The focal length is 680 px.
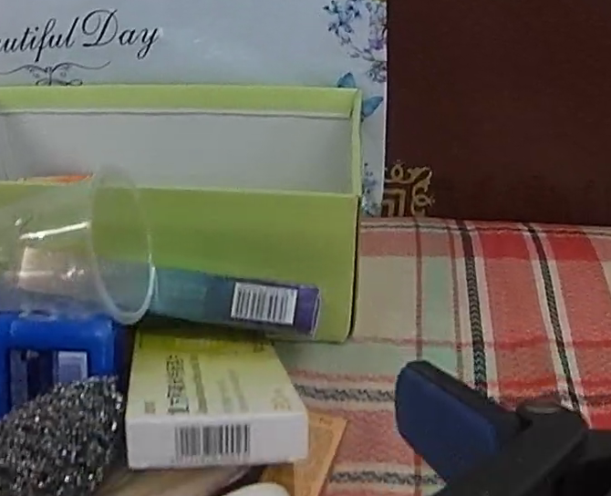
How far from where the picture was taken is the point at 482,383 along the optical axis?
0.34 metres

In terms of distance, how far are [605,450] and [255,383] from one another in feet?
0.64

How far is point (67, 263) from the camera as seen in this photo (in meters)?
0.26

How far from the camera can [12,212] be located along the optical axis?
271 mm

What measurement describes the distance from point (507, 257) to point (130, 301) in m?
0.25

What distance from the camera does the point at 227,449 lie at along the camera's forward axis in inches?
9.28

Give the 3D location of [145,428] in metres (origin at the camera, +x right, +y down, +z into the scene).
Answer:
(-0.055, 0.064, 0.230)

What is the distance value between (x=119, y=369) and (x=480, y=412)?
20.5 cm

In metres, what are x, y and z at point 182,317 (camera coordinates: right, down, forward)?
(-0.055, 0.032, 0.301)

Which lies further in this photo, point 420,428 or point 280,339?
point 280,339

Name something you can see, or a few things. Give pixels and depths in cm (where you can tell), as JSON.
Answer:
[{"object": "steel scourer", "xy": [47, 449], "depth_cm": 21.7}, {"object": "pale green-and-white carton", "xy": [212, 398], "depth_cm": 25.0}, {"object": "clear plastic cup", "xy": [66, 253]}]

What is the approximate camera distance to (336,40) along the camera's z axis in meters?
0.43

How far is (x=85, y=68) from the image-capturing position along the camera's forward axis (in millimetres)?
451

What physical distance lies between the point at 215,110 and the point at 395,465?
0.27m

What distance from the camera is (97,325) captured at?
27.0 centimetres

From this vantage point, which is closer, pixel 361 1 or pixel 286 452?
pixel 286 452

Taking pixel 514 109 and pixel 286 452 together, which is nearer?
pixel 286 452

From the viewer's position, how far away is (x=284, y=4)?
16.59 inches
